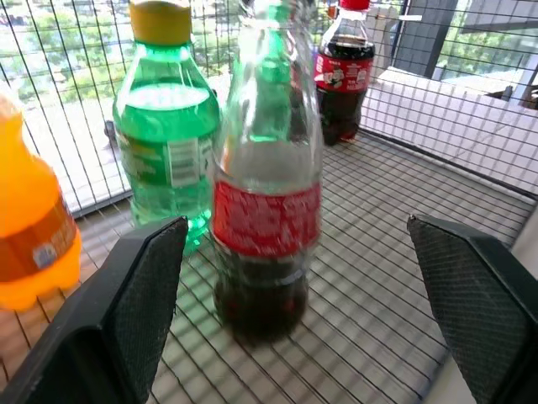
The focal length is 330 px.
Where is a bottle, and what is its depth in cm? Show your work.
Location: (253, 244)
Endpoints: (214, 169), (320, 172)
Size in pixels = sqrt((320 - 214)^2 + (172 - 169)^2) = 106 px
True size: about 4.5 cm
Depth = focal length * true size / size in pixels = 330 * 4.5 / 106 = 14.0 cm
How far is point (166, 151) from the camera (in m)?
0.18
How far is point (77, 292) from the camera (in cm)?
6.2
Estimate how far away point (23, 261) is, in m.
0.17
